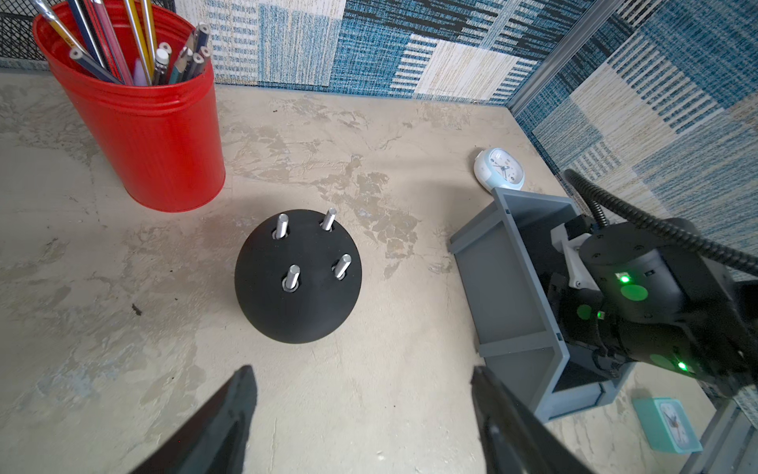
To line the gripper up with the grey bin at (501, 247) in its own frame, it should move 17.1 cm right and 8.2 cm down.
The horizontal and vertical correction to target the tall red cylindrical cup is 17.1 cm left and 6.1 cm up.
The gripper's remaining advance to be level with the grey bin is 22.7 cm.
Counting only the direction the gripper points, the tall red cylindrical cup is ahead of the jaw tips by 16.4 cm.
